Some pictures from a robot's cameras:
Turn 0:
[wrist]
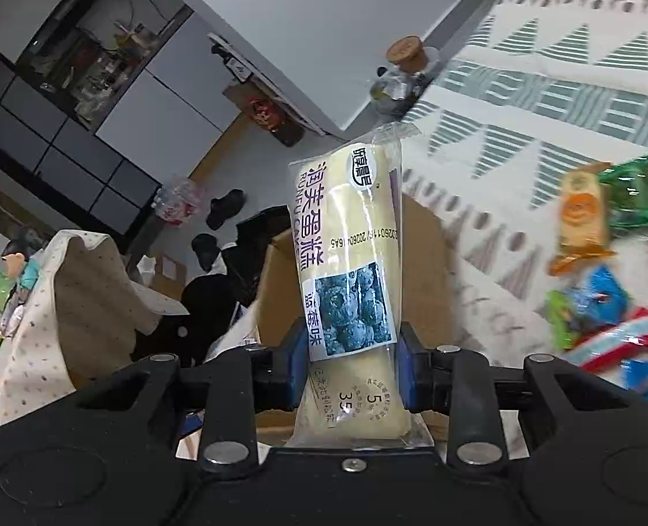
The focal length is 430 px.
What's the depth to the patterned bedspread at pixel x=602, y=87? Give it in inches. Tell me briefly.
Maybe 12.9 inches.
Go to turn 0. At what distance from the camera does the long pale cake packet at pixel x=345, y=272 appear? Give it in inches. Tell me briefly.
Roughly 5.3 inches from the viewpoint.
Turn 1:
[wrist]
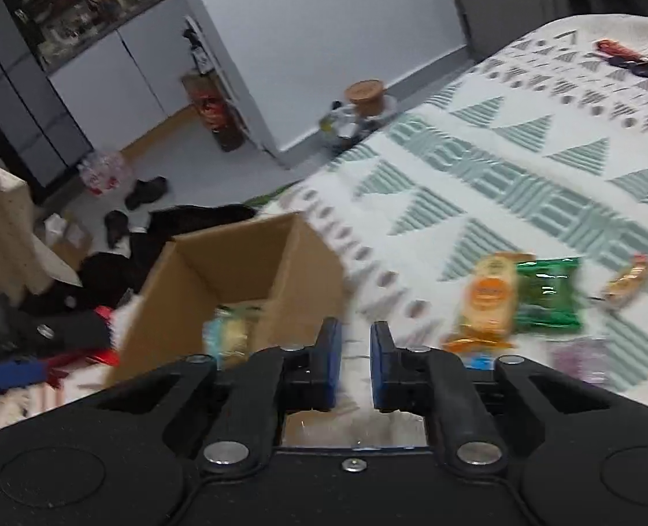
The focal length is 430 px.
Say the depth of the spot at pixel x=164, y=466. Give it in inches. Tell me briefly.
2.1 inches.
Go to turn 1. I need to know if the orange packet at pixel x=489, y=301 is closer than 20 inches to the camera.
yep
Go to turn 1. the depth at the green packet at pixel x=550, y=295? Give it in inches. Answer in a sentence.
The green packet at pixel x=550, y=295 sits about 10.7 inches away.
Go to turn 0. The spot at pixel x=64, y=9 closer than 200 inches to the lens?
yep
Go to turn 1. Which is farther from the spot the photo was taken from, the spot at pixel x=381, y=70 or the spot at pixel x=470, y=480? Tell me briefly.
Probably the spot at pixel x=381, y=70.
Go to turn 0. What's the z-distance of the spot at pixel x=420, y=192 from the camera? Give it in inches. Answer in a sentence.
I'd estimate 17.8 inches.
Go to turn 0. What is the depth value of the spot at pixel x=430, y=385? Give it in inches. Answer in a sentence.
It's about 3.7 inches away.
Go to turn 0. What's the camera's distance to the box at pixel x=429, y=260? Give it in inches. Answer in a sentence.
The box at pixel x=429, y=260 sits about 13.2 inches away.
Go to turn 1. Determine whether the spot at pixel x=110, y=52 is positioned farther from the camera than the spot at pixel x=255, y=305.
yep
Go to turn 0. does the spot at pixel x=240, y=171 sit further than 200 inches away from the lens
nope
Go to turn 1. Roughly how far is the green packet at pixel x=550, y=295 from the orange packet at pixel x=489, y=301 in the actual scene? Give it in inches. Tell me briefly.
About 1.7 inches.
